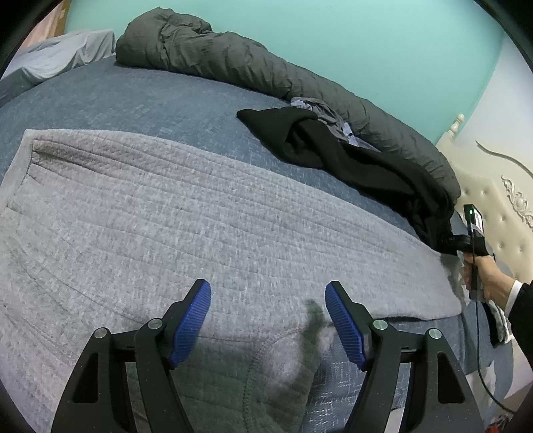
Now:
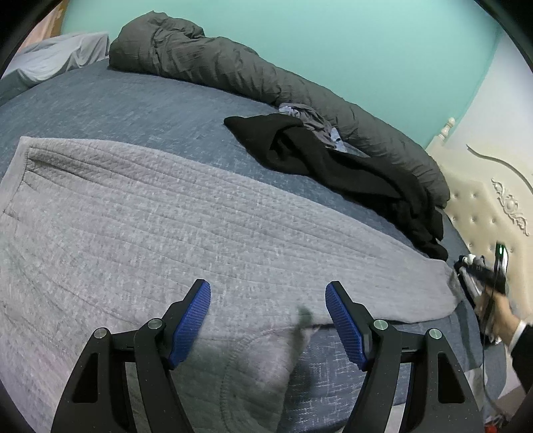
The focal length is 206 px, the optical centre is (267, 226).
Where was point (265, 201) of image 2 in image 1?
[284, 193]
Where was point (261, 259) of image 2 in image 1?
[282, 254]
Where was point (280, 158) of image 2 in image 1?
[295, 150]
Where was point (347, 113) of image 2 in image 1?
[358, 108]
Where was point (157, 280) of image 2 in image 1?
[172, 277]
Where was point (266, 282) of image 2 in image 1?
[289, 278]
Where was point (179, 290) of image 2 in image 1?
hidden
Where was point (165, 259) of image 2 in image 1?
[181, 254]
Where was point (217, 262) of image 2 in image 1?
[236, 257]
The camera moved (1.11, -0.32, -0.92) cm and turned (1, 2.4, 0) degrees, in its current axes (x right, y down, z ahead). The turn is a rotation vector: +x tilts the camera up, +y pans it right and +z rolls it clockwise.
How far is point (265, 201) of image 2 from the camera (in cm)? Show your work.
In image 1: (284, 193)
Lens distortion: small
Corrected for the turn = (284, 193) rotated by (-1, -2.4, 0) degrees = (275, 197)
Shift in x = 275 - 265 = 10 px
Pixels from centre = 275 - 267 = 8 px
Depth = (focal length × move right - pixels from centre × move ahead) / shift = (206 × 1.11 - 8 × (-0.92)) / 10 = (228.66 - (-7.36)) / 10 = 236.02 / 10 = 23.6 cm
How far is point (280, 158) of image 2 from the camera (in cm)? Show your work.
In image 1: (295, 150)
Lens distortion: small
Corrected for the turn = (295, 150) rotated by (-1, -2.4, 0) degrees = (286, 154)
Shift in x = 286 - 280 = 6 px, too small to triangulate
Depth by eye ≈ 33.2 cm
